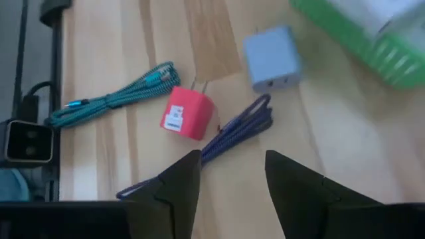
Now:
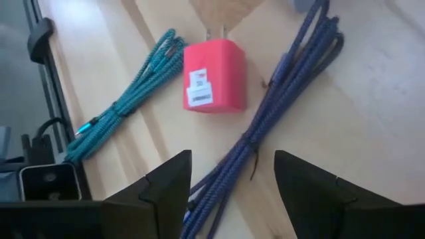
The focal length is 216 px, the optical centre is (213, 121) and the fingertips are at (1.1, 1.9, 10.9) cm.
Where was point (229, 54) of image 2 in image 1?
[201, 104]
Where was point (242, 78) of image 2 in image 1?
[205, 121]
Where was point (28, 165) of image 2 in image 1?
[16, 119]
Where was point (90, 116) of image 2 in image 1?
[81, 94]
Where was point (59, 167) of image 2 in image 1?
[41, 128]
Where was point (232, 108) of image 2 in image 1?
[191, 138]
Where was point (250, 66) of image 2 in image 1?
[215, 113]
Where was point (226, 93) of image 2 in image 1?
[190, 128]
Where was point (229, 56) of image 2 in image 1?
[201, 106]
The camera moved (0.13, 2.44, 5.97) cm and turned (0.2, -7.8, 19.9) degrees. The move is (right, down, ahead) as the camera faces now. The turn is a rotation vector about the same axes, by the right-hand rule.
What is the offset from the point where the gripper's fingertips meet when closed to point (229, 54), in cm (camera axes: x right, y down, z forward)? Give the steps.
Same point in image 1: (201, 104)
Lens distortion: small
Without the rotation = (201, 104) rotated by (-0.2, 7.8, -19.9) degrees = (225, 105)
Disparity in y = 105 - 54 = 51 px
Pixels from centre = 105 - 121 = -16 px
Depth = (focal length · move down - pixels from centre · move ahead) / disparity = (216 · 2.44 - (-16) · 5.97) / 51 = (527.04 - (-95.52)) / 51 = 622.56 / 51 = 12.2 cm
Right of the camera = (x - centre x) · depth / focal length = (229 - 213) · 12.2 / 216 = 0.9 cm
Down from the camera = (y - centre y) · depth / focal length = (54 - 121) · 12.2 / 216 = -3.8 cm
From the fingertips = (right, down, depth) - fingertips = (0.9, -3.8, 12.2) - (1.1, 1.9, 10.9) = (-0.2, -5.7, 1.3) cm
If I closed now, would that point be between the fingertips? no
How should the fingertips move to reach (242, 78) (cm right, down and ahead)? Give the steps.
Same point in image 1: (205, 121)
Lens distortion: small
Without the rotation = (205, 121) rotated by (-0.2, 7.8, -19.9) degrees = (234, 119)
Disparity in y = 119 - 78 = 41 px
Pixels from centre = 119 - 121 = -2 px
Depth = (focal length · move down - pixels from centre · move ahead) / disparity = (216 · 2.44 - (-2) · 5.97) / 41 = (527.04 - (-11.94)) / 41 = 538.98 / 41 = 13.1 cm
Right of the camera = (x - centre x) · depth / focal length = (242 - 213) · 13.1 / 216 = 1.8 cm
Down from the camera = (y - centre y) · depth / focal length = (78 - 121) · 13.1 / 216 = -2.6 cm
From the fingertips = (right, down, depth) - fingertips = (1.8, -2.6, 13.1) - (1.1, 1.9, 10.9) = (0.7, -4.5, 2.2) cm
If I closed now, would that point be between the fingertips? no
